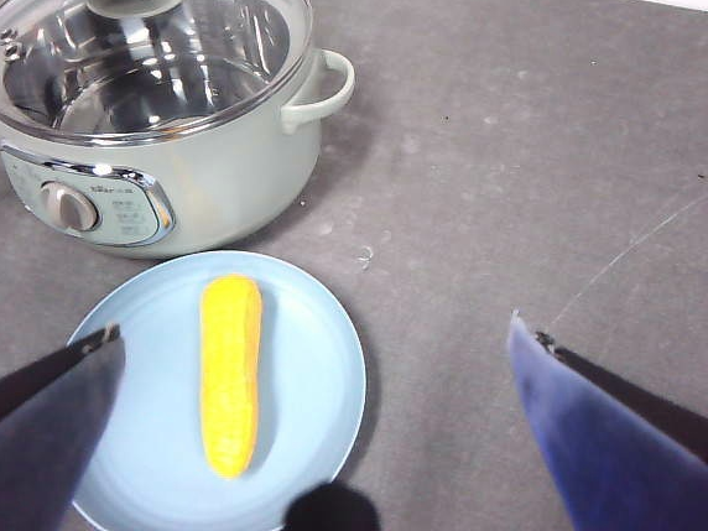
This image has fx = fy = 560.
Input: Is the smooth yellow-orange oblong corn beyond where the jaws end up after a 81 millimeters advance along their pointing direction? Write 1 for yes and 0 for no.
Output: 1
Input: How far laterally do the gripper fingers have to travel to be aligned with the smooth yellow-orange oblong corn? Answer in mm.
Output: left 55 millimeters
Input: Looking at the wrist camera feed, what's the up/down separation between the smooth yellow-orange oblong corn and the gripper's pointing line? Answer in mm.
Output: down 131 millimeters
